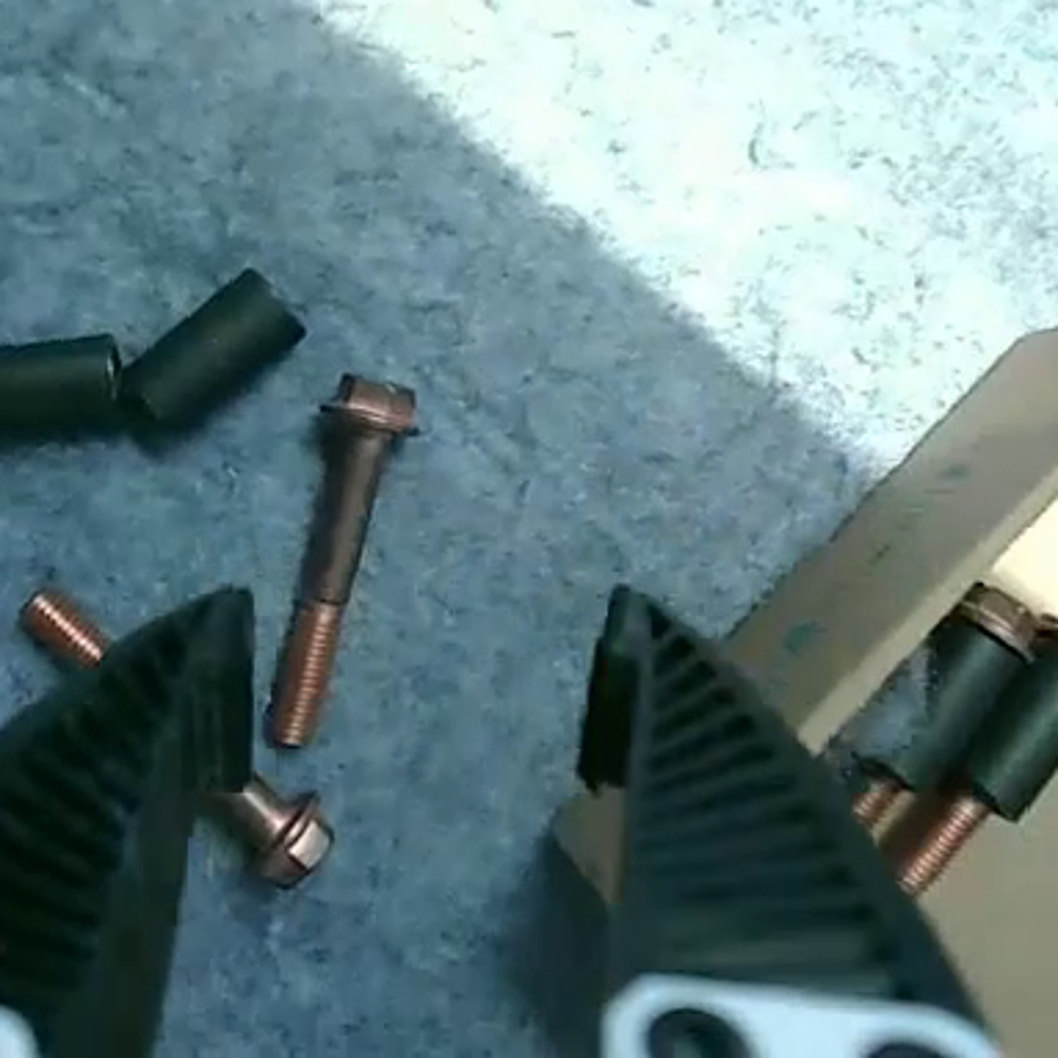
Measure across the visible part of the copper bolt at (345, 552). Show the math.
Real span ~ 7.1 cm
Endpoints: (314, 733), (376, 382)
Apparent span = sqrt((376 - 314)**2 + (733 - 382)**2) = 356 px
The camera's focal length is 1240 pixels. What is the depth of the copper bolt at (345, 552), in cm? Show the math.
Depth = focal length * real span / apparent span = 1240 * 7.1 / 356 = 24.7 cm
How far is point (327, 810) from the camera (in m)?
0.250
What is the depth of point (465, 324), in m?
0.260
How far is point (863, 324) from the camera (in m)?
0.270
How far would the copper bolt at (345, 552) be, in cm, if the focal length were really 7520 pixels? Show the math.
Depth = focal length * real span / apparent span = 7520 * 7.1 / 356 = 150.0 cm
